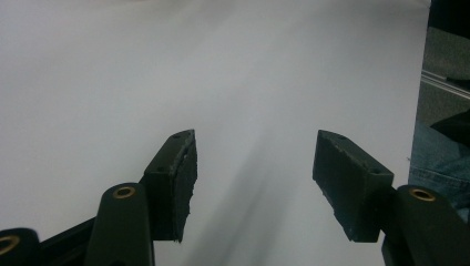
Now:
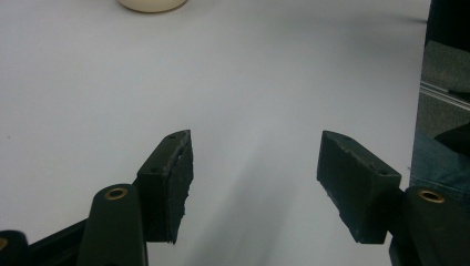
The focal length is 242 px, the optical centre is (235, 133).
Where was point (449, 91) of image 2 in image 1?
[447, 78]
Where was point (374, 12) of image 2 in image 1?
out of view
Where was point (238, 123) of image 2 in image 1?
[235, 116]
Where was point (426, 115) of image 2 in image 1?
[423, 103]
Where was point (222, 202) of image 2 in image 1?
[220, 197]
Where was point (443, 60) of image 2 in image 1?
[442, 47]
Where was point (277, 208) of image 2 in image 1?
[276, 203]
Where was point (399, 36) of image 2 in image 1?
[399, 23]
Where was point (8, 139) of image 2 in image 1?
out of view
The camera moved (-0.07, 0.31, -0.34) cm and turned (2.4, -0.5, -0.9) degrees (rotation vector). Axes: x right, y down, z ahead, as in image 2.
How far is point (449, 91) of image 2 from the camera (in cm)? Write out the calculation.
Match in image 1: (447, 78)
Lens distortion: small
With the camera's turn undone = (447, 78) rotated by (-2.4, 0.5, 0.9) degrees = (450, 92)
Parallax in x = 450 - 449 = 1 px, too small to triangulate
Estimated depth ≈ 111.5 cm
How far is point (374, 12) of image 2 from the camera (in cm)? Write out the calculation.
Match in image 1: out of view, so can't triangulate
Estimated depth ≈ 34.3 cm
